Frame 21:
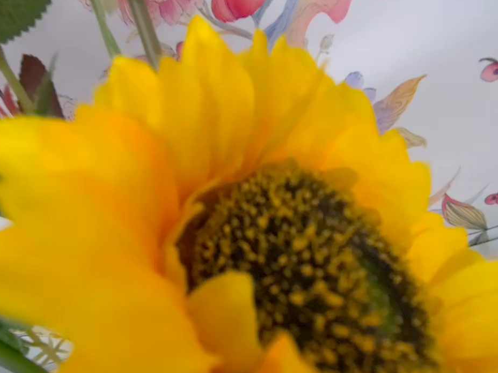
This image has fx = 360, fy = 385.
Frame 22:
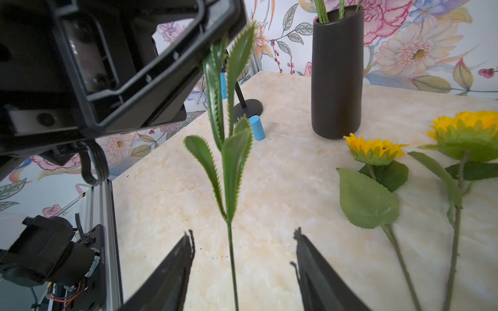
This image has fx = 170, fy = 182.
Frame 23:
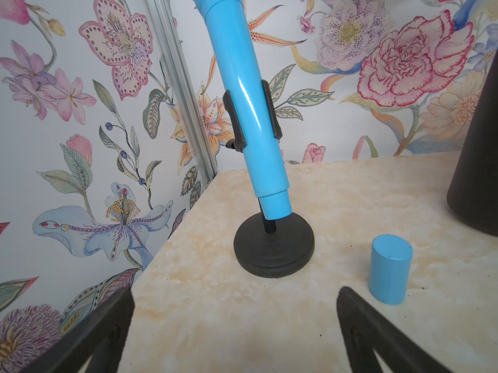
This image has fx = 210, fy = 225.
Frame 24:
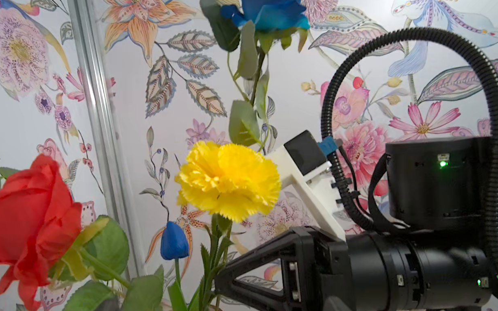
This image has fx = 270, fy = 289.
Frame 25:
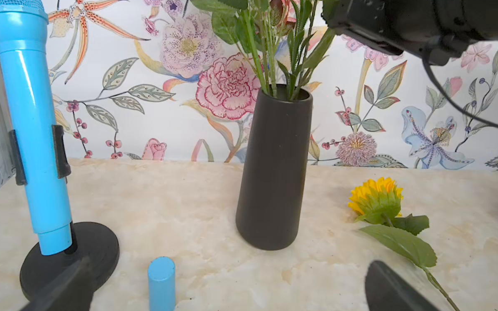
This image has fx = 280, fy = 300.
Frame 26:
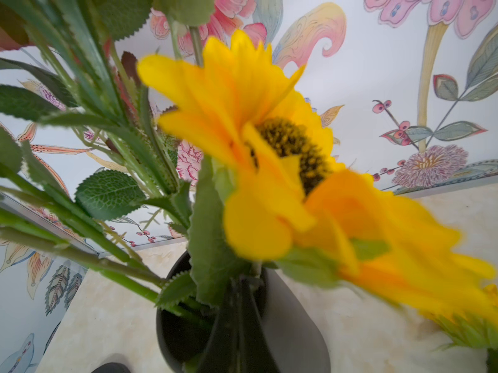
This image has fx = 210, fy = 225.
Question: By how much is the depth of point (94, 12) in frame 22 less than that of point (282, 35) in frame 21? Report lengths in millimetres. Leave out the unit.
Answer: 171

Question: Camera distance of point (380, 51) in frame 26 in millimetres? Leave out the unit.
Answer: 222

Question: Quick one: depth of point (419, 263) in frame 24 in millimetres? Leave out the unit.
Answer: 215

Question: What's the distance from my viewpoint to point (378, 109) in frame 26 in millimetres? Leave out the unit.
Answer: 263

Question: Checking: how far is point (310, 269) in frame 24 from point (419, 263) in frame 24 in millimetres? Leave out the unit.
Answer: 79

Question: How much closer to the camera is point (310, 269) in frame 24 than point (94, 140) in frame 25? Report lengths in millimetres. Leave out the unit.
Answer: 355

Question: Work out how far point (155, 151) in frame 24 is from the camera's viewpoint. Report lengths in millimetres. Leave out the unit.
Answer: 556

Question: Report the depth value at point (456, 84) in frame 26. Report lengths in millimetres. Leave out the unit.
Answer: 246

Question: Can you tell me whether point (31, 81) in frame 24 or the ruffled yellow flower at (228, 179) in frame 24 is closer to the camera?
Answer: ruffled yellow flower at (228, 179) in frame 24

